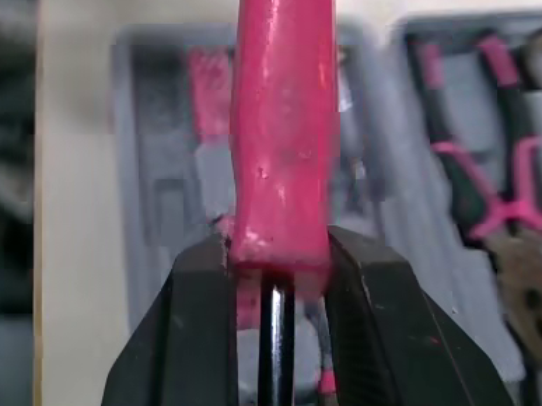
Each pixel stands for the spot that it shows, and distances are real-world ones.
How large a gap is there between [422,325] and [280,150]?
40 mm

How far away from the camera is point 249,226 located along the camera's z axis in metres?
0.09

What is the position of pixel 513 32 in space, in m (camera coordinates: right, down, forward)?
(0.116, -0.082, 0.273)

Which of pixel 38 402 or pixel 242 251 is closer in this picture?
pixel 242 251

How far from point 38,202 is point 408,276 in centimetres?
18.8

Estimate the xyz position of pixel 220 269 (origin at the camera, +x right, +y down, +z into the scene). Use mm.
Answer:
(-8, 10, 81)

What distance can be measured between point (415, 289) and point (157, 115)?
0.589ft

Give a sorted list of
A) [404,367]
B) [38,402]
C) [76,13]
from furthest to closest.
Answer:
[76,13] → [38,402] → [404,367]

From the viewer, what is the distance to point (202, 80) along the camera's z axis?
0.23 metres

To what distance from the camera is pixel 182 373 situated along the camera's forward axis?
2.46 inches

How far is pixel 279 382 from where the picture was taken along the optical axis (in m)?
0.09

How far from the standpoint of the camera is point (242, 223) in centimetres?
9.2

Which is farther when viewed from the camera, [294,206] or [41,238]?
[41,238]

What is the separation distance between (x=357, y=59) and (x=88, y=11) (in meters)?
0.13

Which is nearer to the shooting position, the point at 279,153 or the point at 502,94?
the point at 279,153

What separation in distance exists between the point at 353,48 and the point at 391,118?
3.7cm

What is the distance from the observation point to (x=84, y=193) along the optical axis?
22.7 cm

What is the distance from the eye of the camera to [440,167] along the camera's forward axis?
0.24 metres

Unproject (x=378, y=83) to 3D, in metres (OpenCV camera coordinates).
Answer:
(0.047, -0.052, 0.245)

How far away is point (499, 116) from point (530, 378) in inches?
4.54

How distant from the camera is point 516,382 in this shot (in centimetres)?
21.5

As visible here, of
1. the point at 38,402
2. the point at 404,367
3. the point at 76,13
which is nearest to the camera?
the point at 404,367

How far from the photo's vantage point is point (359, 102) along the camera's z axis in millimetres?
245
